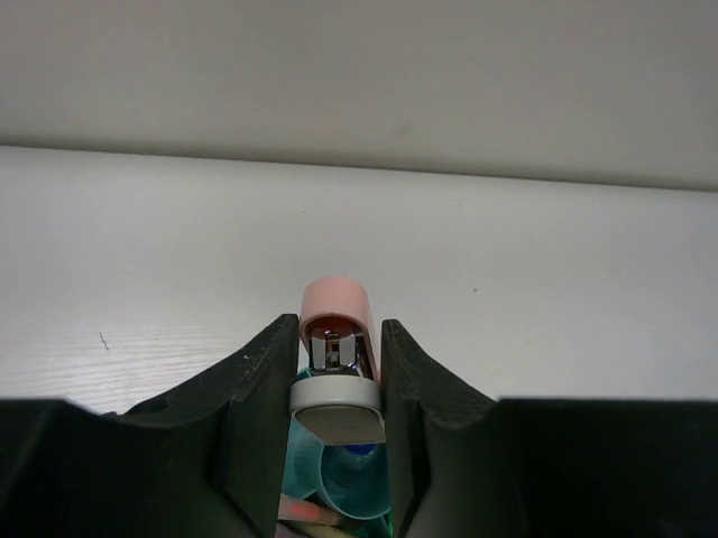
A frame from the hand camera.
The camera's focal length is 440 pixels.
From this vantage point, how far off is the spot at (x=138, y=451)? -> About 4.7 centimetres.
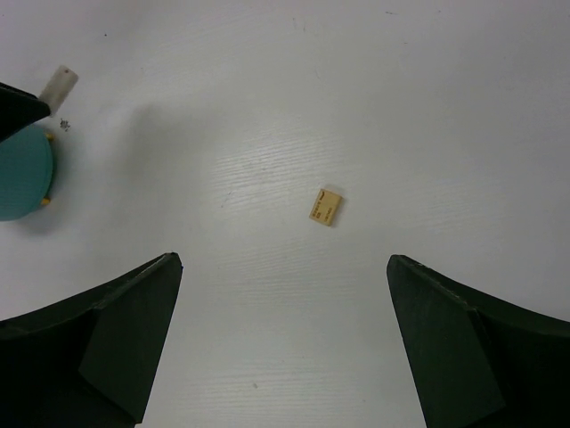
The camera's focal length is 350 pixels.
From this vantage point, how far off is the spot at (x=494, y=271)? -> About 30.6 centimetres.
